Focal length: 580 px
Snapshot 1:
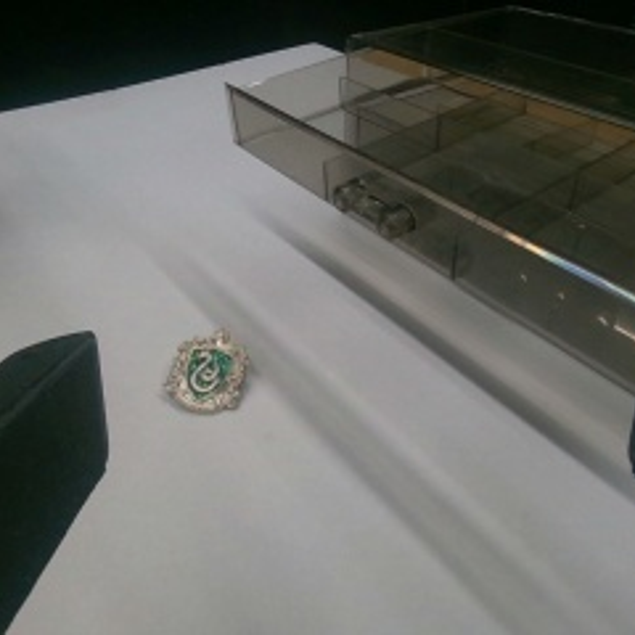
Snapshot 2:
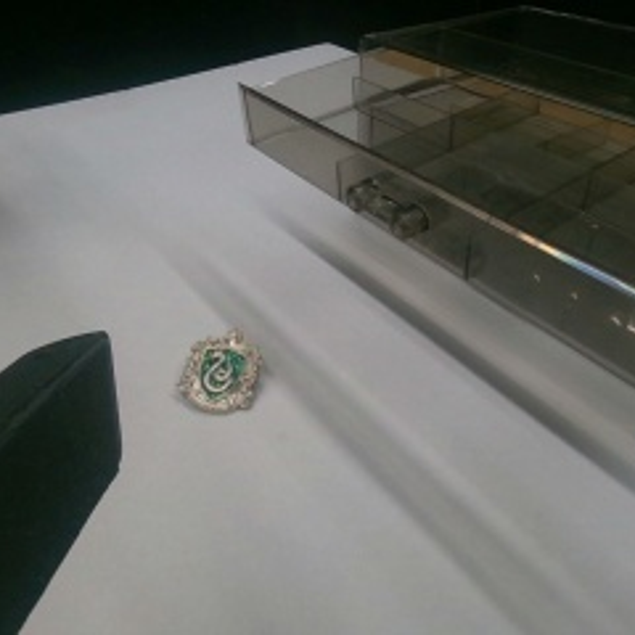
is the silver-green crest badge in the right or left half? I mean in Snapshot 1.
left
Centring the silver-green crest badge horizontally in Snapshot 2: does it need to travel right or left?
right
